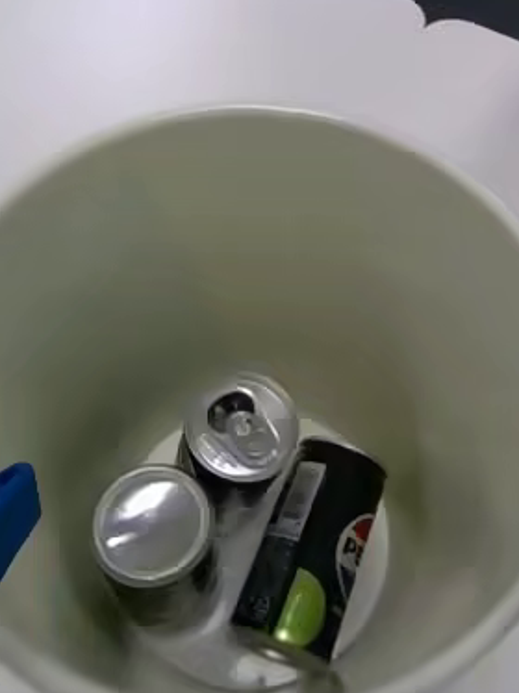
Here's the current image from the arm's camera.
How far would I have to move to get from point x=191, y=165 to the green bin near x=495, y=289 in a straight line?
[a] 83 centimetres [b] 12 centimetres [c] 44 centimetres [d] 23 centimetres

b

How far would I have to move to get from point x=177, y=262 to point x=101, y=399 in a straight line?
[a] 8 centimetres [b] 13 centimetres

a

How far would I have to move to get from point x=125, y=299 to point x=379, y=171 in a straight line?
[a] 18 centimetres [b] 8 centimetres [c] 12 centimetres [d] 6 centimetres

c

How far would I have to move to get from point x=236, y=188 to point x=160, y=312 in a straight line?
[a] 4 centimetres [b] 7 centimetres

b

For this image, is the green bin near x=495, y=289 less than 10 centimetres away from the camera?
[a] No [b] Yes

a

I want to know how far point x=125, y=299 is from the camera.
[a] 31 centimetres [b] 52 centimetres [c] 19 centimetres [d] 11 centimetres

a

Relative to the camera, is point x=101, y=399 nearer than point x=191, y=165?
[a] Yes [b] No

b

